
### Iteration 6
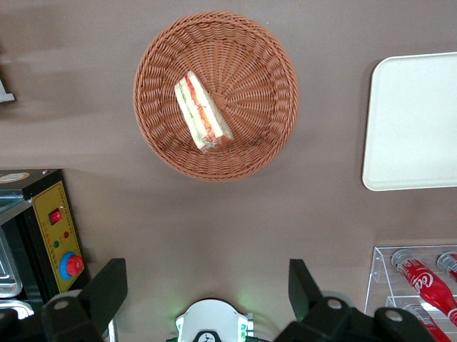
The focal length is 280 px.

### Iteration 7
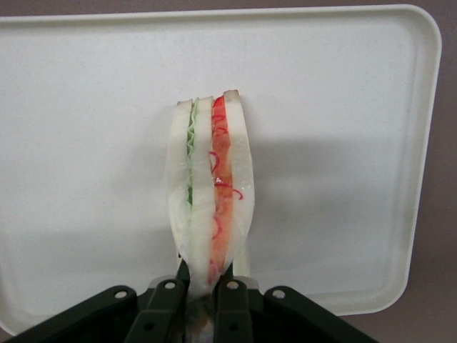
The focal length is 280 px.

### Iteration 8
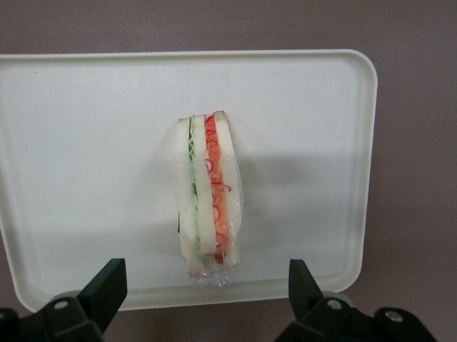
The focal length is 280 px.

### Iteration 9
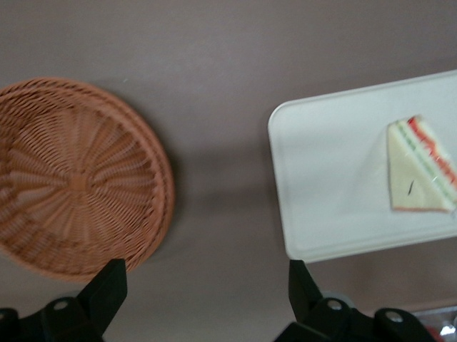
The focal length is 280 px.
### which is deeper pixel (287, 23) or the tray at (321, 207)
the tray at (321, 207)

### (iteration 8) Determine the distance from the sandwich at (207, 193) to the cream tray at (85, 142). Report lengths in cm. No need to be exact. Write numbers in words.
fourteen centimetres

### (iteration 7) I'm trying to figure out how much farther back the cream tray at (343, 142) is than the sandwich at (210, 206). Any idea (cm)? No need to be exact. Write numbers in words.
eight centimetres

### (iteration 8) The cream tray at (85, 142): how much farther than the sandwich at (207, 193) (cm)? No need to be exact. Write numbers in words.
five centimetres

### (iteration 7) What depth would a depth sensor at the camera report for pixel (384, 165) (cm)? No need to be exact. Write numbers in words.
twenty-four centimetres

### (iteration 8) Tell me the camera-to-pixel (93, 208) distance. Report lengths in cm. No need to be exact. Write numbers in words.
twenty-nine centimetres

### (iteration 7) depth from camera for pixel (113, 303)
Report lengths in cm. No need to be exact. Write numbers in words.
ten centimetres

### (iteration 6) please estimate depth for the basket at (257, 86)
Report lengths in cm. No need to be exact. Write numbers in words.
fifty-two centimetres

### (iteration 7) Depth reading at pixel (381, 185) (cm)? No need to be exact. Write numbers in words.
twenty-four centimetres

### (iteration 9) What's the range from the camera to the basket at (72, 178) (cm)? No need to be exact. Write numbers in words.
forty-one centimetres

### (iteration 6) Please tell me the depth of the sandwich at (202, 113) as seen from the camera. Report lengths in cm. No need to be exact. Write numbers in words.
forty-six centimetres

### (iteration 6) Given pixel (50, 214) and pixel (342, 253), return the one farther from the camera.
pixel (342, 253)

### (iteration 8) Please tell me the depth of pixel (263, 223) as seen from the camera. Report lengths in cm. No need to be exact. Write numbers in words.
thirty centimetres

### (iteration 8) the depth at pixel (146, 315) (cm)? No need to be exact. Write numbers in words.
thirty-two centimetres

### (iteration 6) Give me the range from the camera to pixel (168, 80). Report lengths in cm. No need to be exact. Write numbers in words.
fifty-two centimetres

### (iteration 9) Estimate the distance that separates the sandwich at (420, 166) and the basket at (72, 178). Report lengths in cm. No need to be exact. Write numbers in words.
fifty centimetres

